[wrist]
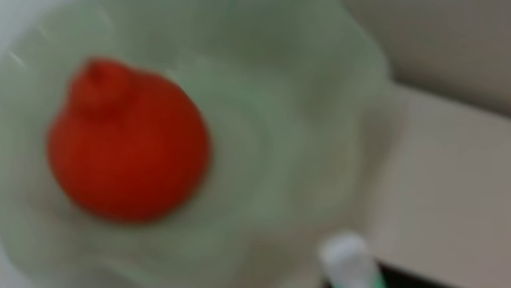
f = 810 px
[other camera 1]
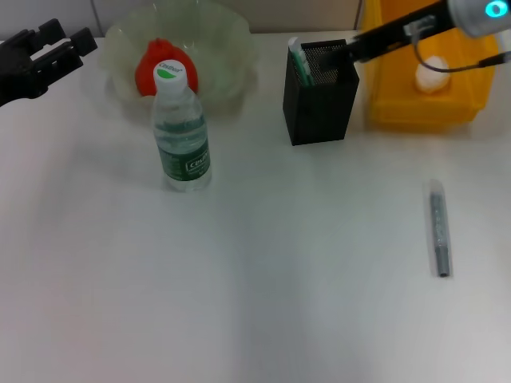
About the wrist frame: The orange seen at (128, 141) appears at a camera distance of 38.9 centimeters.
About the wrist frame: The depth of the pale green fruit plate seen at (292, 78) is 44.8 centimeters.
